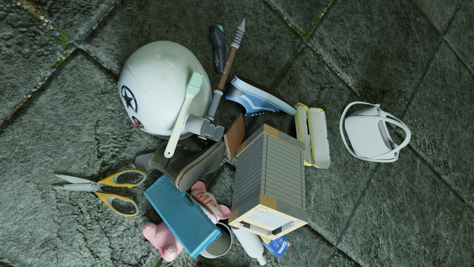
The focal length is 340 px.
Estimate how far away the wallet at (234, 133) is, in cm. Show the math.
Edge pixels: (241, 113), (230, 160)
Physical span ≈ 13.8 cm
Span in pixels = √((241 − 230)² + (160 − 113)²) = 48 px
Depth = focal length × physical span ÷ span in pixels = 340 × 13.8 ÷ 48 = 97.8 cm
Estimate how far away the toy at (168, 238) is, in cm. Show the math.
Edge pixels: (162, 258), (227, 206)
Physical span ≈ 21.9 cm
Span in pixels = √((227 − 162)² + (258 − 206)²) = 83 px
Depth = focal length × physical span ÷ span in pixels = 340 × 21.9 ÷ 83 = 89.7 cm
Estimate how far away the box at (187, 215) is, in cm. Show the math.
Edge pixels: (155, 180), (209, 245)
Physical span ≈ 21.1 cm
Span in pixels = √((209 − 155)² + (245 − 180)²) = 85 px
Depth = focal length × physical span ÷ span in pixels = 340 × 21.1 ÷ 85 = 84.4 cm
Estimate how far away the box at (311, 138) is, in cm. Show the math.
Edge pixels: (307, 106), (314, 167)
Physical span ≈ 19.5 cm
Span in pixels = √((314 − 307)² + (167 − 106)²) = 61 px
Depth = focal length × physical span ÷ span in pixels = 340 × 19.5 ÷ 61 = 108.7 cm
